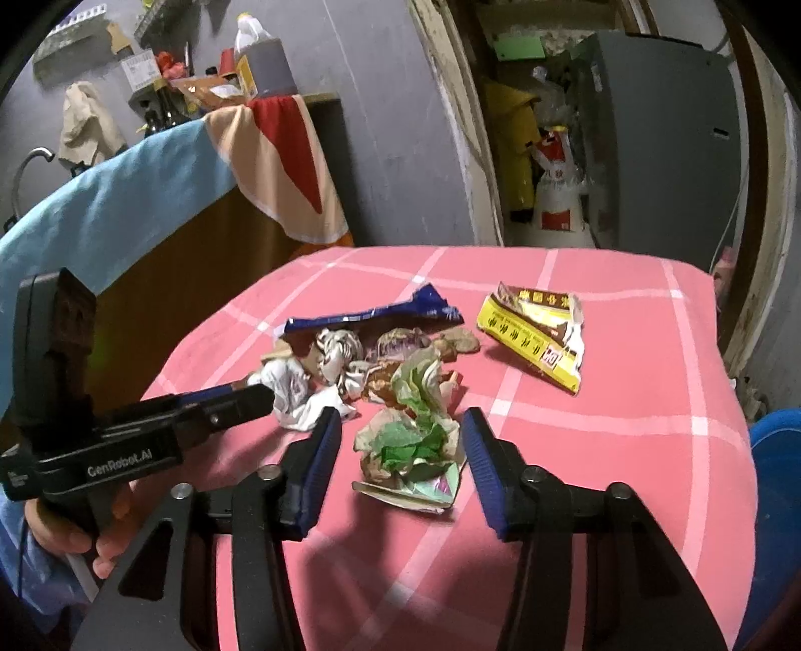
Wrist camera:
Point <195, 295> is 1.6in above the tabletop.
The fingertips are 0.9in off the tabletop.
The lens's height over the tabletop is 5.1in.
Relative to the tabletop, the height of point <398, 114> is 6.1in.
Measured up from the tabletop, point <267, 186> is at 4.4in.
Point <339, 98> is 9.1in above the tabletop.
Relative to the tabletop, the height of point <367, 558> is 0.0in.
